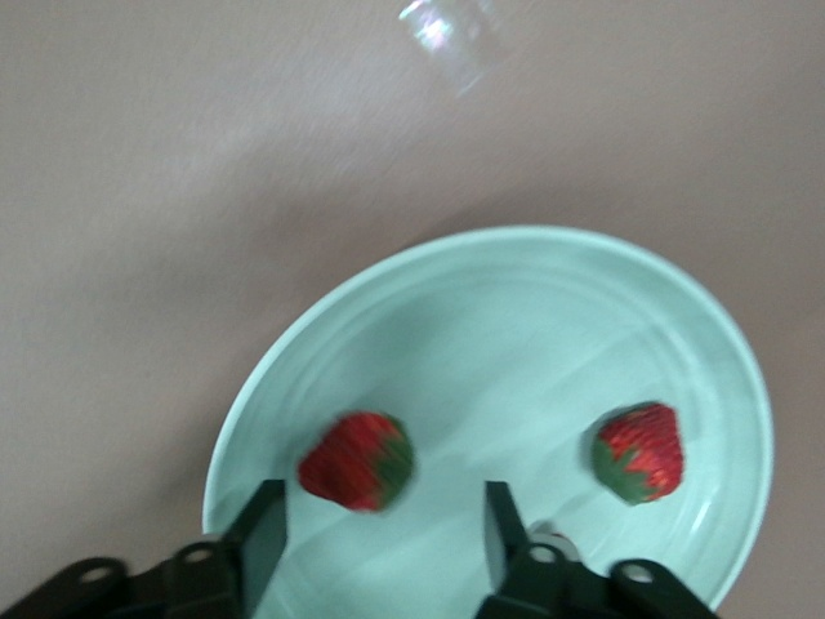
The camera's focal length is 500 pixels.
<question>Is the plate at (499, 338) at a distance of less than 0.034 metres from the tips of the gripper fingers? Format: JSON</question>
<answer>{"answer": false}</answer>
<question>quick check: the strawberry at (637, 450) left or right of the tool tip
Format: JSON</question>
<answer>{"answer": "right"}</answer>
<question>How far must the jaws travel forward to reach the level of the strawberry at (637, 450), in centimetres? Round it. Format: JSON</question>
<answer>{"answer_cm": 1}</answer>
